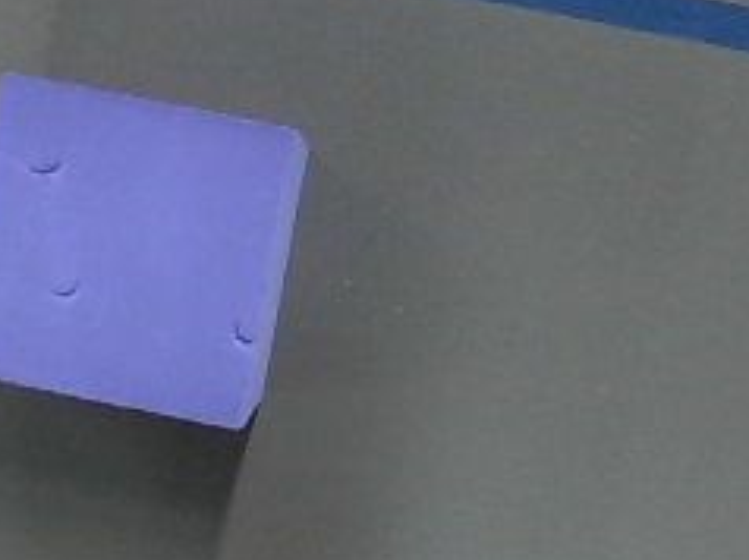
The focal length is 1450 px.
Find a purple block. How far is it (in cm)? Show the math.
Pixel: (133, 218)
Opposite edges: (98, 399), (155, 103)
Apparent size = sqrt((155 - 98)^2 + (399 - 103)^2) = 301 px
Physical size ≈ 5.9 cm
Distance from the camera = focal length * physical size / apparent size = 1450 * 5.9 / 301 = 28.4 cm
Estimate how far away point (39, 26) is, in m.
0.347
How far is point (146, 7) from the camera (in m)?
0.345
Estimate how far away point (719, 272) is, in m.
0.332
